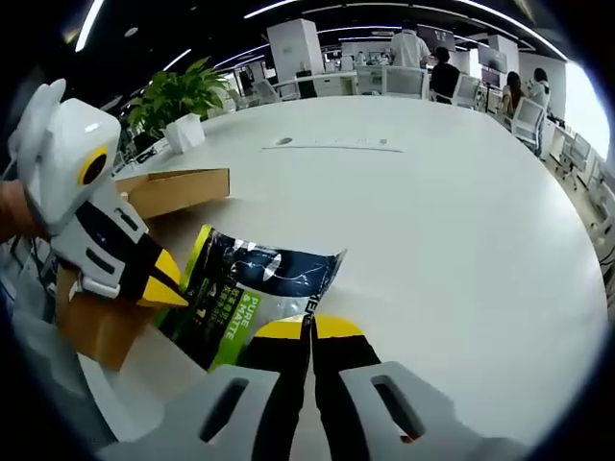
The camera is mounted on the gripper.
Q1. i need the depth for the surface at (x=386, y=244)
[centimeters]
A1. Roughly 18.1 cm from the viewpoint.

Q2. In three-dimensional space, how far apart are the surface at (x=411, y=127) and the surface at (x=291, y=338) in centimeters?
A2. About 48.6 cm, straight-line.

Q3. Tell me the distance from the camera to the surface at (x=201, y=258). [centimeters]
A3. Estimated at 17.5 cm.

